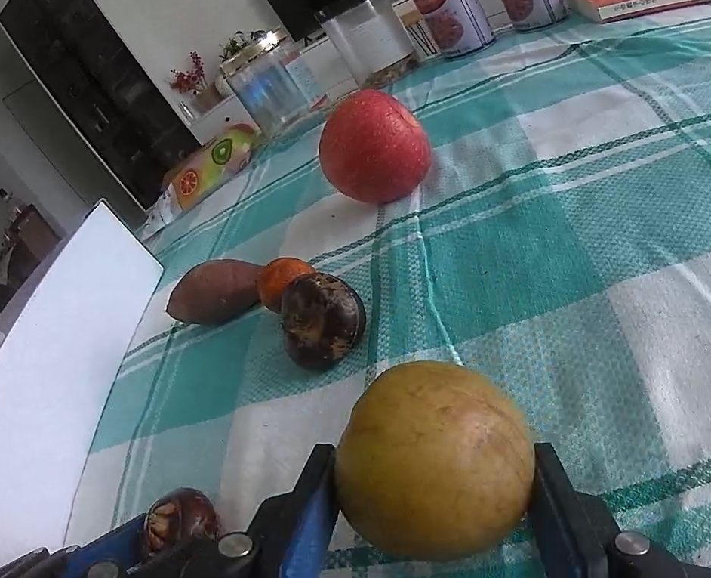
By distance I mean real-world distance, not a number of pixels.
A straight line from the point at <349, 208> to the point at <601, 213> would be 17 centimetres long.
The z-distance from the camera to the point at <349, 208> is 31 centimetres.
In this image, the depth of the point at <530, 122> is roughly 27 centimetres.
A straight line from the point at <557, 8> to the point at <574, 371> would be 44 centimetres long.
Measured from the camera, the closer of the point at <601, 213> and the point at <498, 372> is the point at <498, 372>.
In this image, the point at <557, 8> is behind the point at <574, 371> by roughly 26 centimetres.
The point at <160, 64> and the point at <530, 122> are 322 centimetres apart.
